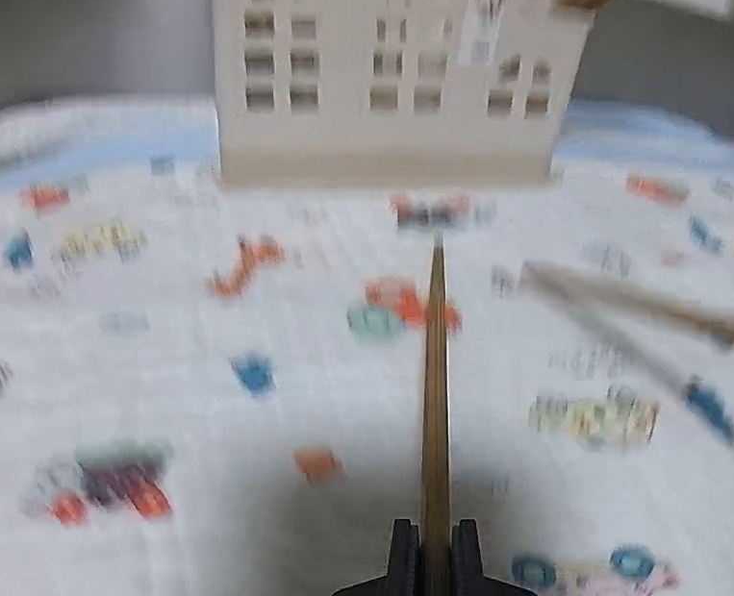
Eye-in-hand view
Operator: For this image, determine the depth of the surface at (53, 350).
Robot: 21.5 cm
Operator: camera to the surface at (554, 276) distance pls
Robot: 26.4 cm
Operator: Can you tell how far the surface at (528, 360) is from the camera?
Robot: 22.1 cm
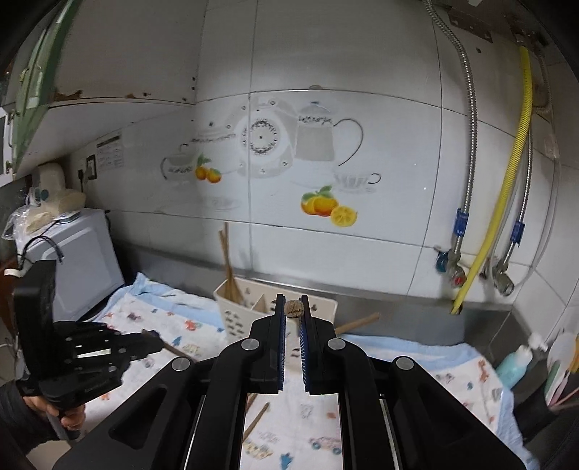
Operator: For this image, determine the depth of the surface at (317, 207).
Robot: 38.0 cm
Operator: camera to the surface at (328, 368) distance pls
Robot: 7.2 cm
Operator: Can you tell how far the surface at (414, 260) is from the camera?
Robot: 36.7 cm
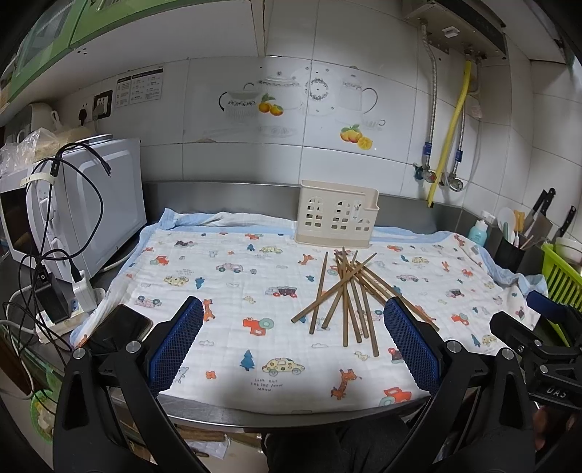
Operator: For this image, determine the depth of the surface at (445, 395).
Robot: 4.2 cm
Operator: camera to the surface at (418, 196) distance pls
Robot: 66.1 cm
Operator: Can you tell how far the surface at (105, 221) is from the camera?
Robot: 33.9 cm
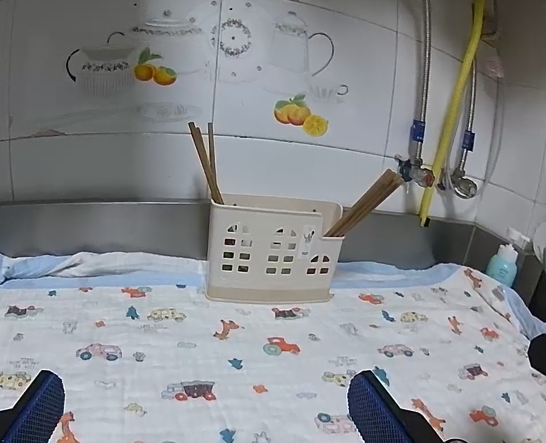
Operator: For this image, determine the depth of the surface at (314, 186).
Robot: 63.1 cm
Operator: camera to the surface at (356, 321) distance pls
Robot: 49.4 cm
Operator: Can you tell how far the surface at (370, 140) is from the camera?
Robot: 63.7 cm
